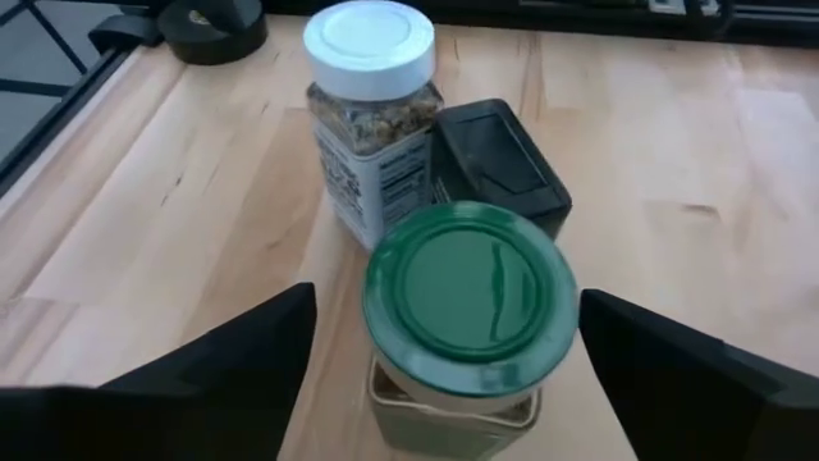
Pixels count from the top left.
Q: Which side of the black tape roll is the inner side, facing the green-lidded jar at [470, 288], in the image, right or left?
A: right
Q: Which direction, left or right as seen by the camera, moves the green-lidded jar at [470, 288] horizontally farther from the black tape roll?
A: right
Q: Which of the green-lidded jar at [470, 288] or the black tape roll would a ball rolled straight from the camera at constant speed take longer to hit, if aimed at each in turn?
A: the black tape roll
